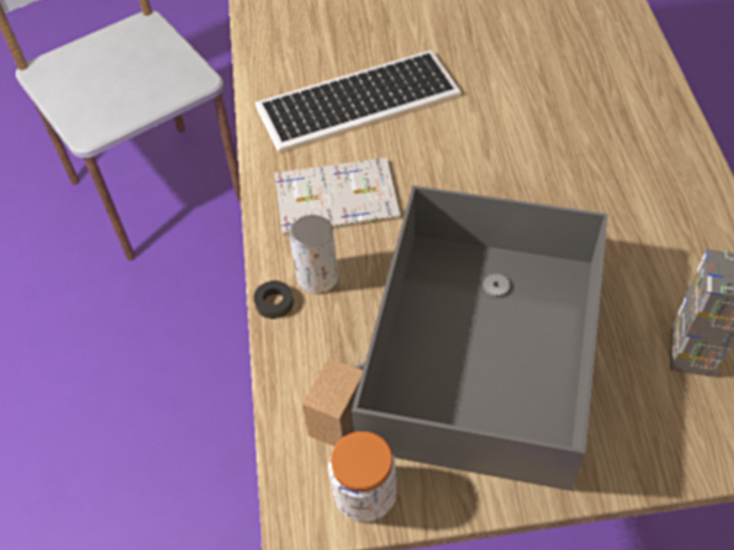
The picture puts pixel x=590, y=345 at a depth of 1.21 m.
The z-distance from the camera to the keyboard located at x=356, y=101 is 1.64 m.
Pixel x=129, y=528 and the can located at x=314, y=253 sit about 1.17 m from each other.
